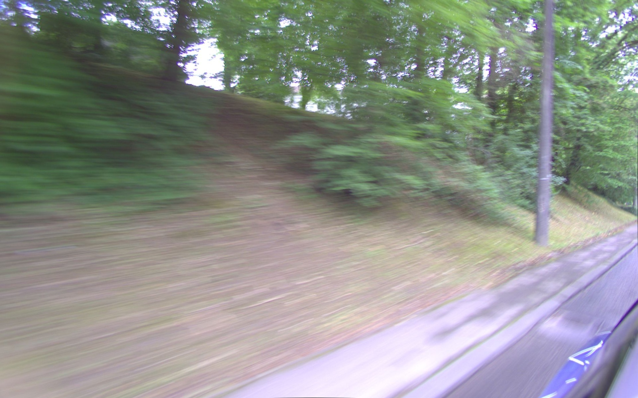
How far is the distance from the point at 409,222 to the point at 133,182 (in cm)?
553

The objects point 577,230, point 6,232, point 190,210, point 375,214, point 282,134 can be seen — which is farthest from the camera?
point 577,230

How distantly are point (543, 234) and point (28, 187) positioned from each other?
1090cm

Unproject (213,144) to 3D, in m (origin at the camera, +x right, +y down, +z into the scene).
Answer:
(-2.00, -0.96, 6.47)

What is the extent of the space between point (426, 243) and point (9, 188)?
634 centimetres

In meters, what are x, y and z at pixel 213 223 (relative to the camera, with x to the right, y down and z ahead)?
(-1.40, 0.37, 4.56)

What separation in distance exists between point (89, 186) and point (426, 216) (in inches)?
268

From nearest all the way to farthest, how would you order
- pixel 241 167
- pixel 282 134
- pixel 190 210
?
pixel 190 210, pixel 241 167, pixel 282 134

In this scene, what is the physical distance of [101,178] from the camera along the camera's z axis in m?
4.06

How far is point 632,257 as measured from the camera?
28.3 feet

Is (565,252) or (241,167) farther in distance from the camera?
(565,252)

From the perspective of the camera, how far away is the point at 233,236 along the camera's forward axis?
4.53 m

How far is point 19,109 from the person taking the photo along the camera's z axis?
3242 mm

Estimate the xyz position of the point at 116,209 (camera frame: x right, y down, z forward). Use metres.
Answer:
(-2.38, 0.16, 3.95)

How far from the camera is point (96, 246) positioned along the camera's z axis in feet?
11.4

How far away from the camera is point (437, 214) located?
836cm

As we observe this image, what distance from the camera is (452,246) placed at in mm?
6903

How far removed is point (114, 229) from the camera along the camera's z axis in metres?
3.73

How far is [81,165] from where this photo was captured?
392 cm

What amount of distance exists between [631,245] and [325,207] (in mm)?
10326

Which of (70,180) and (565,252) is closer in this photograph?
(70,180)

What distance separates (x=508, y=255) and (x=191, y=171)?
6575mm

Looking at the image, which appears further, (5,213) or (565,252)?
(565,252)
